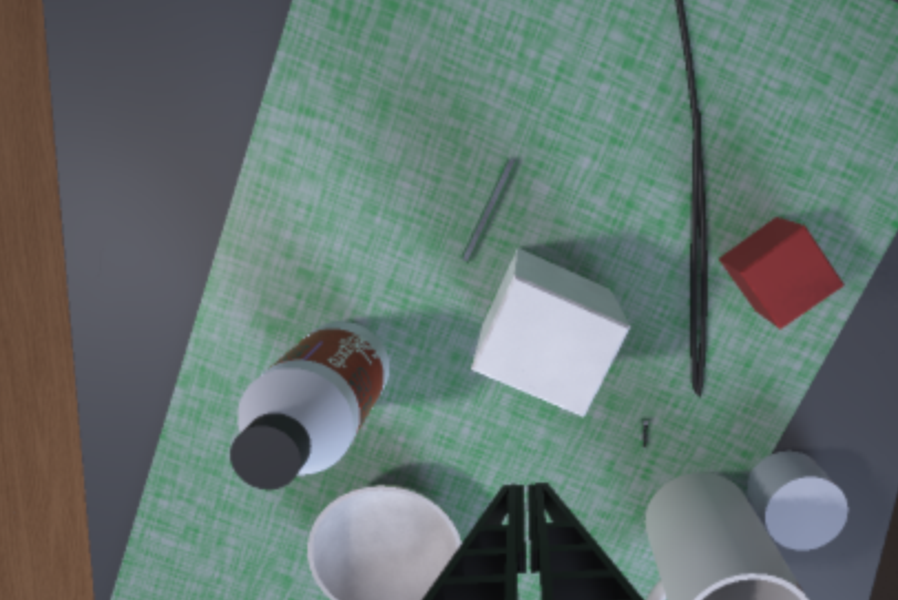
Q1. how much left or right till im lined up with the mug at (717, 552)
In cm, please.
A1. 10.0 cm right

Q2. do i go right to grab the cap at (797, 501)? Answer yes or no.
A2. Yes

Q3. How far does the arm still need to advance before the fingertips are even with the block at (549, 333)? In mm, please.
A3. 115 mm

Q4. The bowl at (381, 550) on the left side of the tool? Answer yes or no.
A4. Yes

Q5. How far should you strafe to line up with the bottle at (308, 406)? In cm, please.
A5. 9.7 cm left

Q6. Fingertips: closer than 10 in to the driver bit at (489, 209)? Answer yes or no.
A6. Yes

